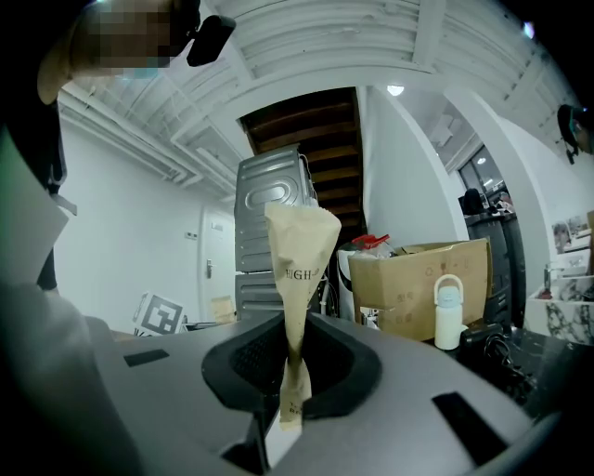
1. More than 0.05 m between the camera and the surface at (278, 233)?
Yes.
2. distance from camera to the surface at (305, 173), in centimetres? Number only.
93.3
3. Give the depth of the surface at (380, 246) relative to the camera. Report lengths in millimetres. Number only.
624
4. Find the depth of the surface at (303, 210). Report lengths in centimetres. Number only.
8.2
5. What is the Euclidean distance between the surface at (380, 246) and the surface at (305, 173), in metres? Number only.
0.688
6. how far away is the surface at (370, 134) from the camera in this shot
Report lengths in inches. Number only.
50.9
